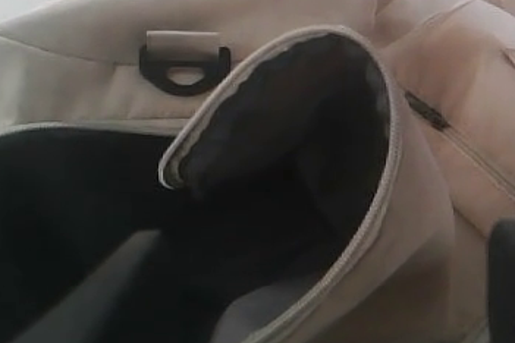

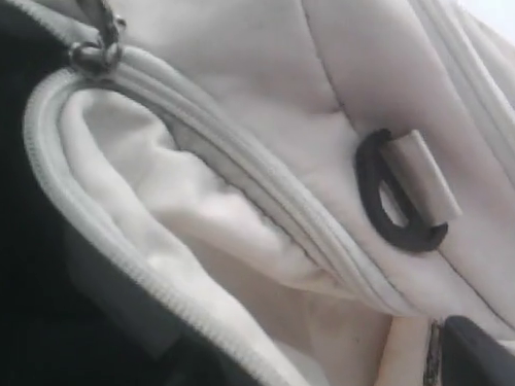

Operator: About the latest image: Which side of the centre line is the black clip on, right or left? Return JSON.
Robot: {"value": "right"}
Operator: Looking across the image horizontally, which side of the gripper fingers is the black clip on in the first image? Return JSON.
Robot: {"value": "left"}
